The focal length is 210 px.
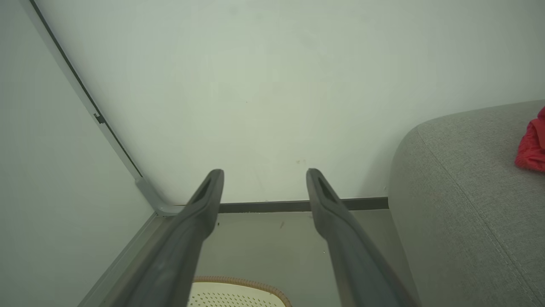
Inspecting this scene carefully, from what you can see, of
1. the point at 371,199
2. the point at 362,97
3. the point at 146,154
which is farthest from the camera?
the point at 146,154

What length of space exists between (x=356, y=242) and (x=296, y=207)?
69.6 centimetres

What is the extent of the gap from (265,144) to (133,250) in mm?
632

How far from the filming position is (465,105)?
0.45 metres

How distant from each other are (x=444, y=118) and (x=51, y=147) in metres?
0.99

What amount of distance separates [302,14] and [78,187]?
78.8 centimetres

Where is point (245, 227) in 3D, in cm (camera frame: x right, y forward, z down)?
(-10.2, 78.4, 21.3)

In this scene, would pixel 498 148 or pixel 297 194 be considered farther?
pixel 297 194

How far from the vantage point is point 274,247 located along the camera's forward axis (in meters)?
0.68

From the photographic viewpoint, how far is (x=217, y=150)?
69.0 cm

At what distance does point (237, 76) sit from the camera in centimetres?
53.7

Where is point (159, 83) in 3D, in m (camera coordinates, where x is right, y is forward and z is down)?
(-0.326, 0.595, -0.251)

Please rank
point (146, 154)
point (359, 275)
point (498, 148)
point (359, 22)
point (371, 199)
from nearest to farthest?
1. point (359, 275)
2. point (498, 148)
3. point (359, 22)
4. point (371, 199)
5. point (146, 154)

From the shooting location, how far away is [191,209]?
0.09 meters

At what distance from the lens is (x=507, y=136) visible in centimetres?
28.9

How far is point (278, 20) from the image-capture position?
1.469 feet

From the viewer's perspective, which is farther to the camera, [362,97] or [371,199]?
[371,199]

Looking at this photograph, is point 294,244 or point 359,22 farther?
point 294,244

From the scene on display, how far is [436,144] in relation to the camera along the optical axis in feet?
1.16

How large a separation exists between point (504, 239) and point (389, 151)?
0.39m

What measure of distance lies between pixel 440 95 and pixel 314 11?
1.092 ft

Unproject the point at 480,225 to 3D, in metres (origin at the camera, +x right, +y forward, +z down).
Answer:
(0.238, 0.229, 0.063)

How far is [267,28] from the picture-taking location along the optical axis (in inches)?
18.13
